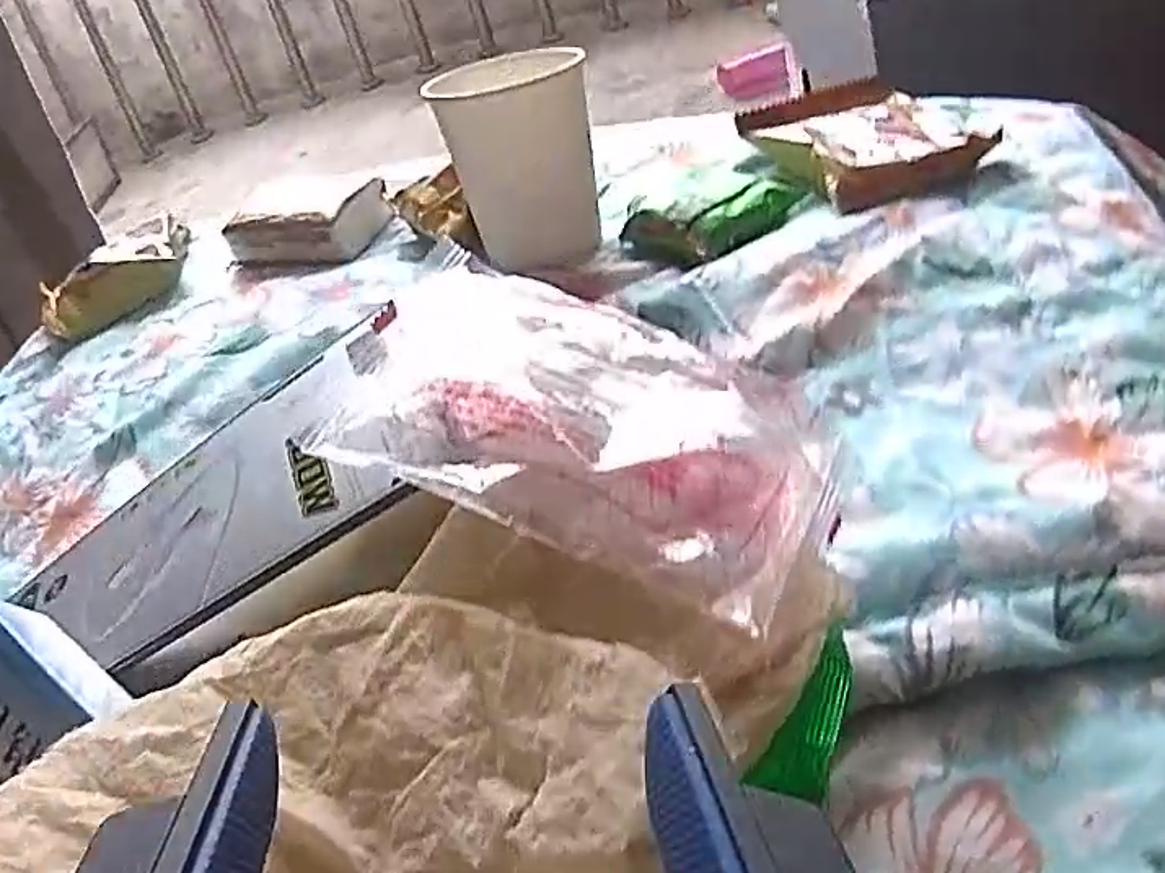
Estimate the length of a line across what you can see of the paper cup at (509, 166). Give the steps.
Real size ≈ 6.0 cm
Opposite edges: (455, 172), (594, 158)
Size in the image = √((594 − 455)² + (172 − 158)²) = 140 px
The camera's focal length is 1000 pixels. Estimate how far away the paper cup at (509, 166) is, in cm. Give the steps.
Depth = focal length × real size / size in the image = 1000 × 6.0 / 140 = 42.9 cm
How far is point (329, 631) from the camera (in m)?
0.220
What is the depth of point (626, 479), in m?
0.223
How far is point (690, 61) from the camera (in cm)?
190.3
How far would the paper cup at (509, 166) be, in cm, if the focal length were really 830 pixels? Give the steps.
Depth = focal length × real size / size in the image = 830 × 6.0 / 140 = 35.6 cm
